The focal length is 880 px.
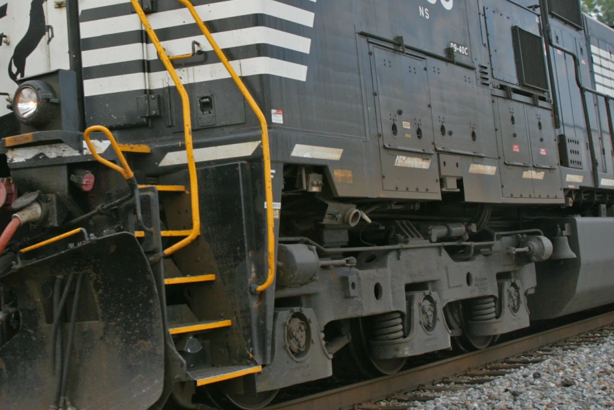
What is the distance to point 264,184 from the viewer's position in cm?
411

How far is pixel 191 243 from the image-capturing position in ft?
13.7

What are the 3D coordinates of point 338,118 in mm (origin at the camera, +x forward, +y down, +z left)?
(4888, -484, -171)

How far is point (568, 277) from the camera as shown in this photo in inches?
312

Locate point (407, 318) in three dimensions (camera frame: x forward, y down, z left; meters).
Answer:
(5.67, 0.70, -0.62)

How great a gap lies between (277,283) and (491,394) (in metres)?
1.95

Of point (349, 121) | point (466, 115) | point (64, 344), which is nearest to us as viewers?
point (64, 344)

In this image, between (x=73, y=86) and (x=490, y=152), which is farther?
(x=490, y=152)

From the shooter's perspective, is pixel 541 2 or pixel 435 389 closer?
pixel 435 389

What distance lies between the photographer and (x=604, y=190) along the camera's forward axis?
31.4 feet

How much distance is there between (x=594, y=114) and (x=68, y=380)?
24.6ft

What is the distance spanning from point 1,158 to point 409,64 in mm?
2802

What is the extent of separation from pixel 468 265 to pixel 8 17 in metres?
3.59

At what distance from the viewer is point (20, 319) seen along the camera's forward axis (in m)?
3.77

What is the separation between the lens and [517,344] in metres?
7.43

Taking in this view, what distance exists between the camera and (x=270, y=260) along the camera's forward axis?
407 cm

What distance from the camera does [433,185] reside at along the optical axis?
5.74 metres

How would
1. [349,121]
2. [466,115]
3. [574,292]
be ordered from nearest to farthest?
[349,121] → [466,115] → [574,292]

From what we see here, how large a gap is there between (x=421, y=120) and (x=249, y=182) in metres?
1.95

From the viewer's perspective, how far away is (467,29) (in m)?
6.66

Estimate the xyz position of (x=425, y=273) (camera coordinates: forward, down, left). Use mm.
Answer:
(5756, 426, -751)

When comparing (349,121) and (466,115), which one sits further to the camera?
(466,115)

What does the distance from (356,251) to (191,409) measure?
1.27 m
